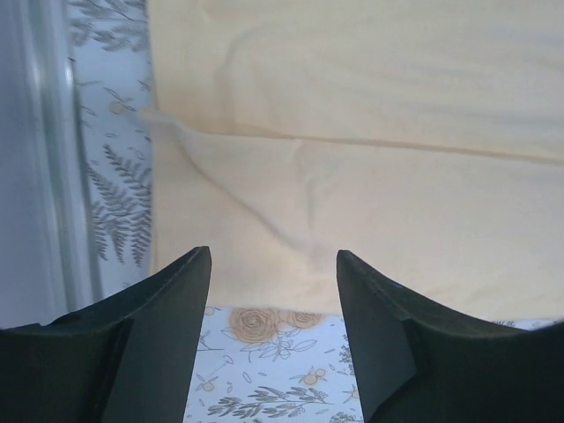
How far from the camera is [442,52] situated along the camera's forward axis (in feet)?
0.746

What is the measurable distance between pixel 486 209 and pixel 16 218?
0.353 metres

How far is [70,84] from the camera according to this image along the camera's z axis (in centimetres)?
23.1

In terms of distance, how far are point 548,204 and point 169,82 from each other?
29.3cm

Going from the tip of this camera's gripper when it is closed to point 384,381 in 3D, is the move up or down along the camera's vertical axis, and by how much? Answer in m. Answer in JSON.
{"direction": "down", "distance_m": 0.024}

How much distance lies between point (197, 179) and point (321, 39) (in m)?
0.124

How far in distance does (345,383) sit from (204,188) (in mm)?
212

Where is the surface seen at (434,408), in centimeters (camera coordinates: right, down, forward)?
(3.0, 3.6, 6.4)

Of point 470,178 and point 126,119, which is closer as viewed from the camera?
point 126,119

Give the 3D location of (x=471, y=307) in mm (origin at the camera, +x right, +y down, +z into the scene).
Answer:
(164, 78, 287)

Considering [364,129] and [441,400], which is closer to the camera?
[441,400]

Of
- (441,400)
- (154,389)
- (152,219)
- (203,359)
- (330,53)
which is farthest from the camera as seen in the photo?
(203,359)

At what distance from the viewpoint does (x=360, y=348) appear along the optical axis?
0.357 feet

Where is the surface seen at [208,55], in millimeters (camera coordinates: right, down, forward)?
(-43, -102, 220)

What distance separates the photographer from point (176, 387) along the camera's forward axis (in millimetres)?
104

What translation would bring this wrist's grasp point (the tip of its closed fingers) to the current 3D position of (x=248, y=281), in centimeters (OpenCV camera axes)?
(-1.9, 3.4, 11.9)

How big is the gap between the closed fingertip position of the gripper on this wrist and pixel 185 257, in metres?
0.038

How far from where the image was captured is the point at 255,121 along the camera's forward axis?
0.235 metres

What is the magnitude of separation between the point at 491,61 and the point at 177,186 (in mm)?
231

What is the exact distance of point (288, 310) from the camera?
0.279m

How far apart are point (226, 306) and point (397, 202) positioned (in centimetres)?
15.5

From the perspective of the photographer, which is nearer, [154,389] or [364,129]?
[154,389]

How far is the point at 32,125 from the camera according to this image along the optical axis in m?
0.251

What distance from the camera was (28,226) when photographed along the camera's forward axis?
10.47 inches

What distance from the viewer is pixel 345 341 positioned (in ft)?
0.957

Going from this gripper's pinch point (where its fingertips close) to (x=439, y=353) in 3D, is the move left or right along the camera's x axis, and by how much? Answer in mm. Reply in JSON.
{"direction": "right", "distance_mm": 29}

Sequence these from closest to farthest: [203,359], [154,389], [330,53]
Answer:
[154,389] → [330,53] → [203,359]
